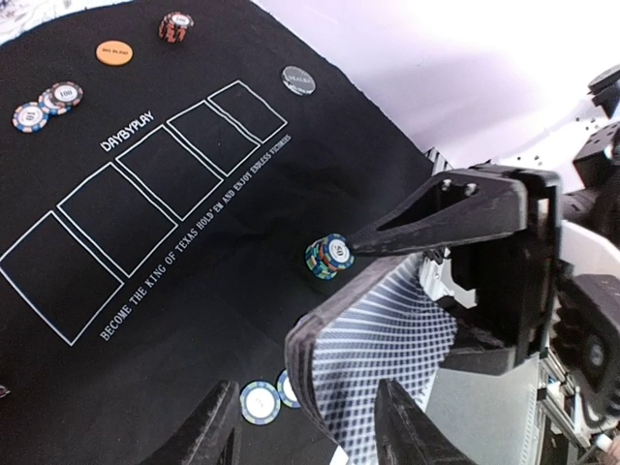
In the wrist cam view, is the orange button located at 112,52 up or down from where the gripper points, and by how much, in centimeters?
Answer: Up by 14.7 cm.
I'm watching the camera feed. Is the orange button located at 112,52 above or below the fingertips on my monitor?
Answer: Above.
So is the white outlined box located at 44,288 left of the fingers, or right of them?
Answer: Left.
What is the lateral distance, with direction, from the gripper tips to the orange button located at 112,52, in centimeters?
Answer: Left by 24.8 cm.
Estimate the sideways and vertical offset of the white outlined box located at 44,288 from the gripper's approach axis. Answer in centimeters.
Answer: Left by 21.1 cm, then down by 4.3 cm.
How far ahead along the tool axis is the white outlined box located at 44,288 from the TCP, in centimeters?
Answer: About 9.9 cm.
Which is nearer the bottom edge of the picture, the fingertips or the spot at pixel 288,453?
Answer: The spot at pixel 288,453.
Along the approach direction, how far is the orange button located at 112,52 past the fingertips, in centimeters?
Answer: About 32.8 cm.
